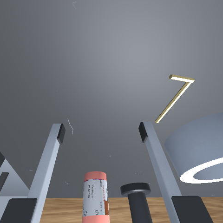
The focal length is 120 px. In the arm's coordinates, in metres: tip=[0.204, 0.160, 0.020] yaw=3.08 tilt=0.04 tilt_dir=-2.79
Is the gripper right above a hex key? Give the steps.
Hex key: pixel (178, 94)
Where the gripper would land: (101, 121)
Offset right in the image: about 0.077 m
Offset up in the image: about 0.038 m
Image right, in the arm's axes = (cos(yaw), sin(yaw)) = (cos(3.08), sin(3.08)) = (-0.998, 0.062)
Image up, in the arm's axes = (-sin(yaw), cos(yaw)) = (-0.062, -0.998)
Move = offset right * image right + offset up * image up = 0.077 * (-0.998, 0.062) + 0.038 * (-0.062, -0.998) = (-0.079, -0.033) m
Target = tip + move = (0.204, 0.160) + (-0.079, -0.033) = (0.125, 0.127) m
Distance to move = sqrt((-0.079)^2 + (-0.033)^2) = 0.086 m
Lined up (within 0.02 m)? 0.086 >= 0.02, so no
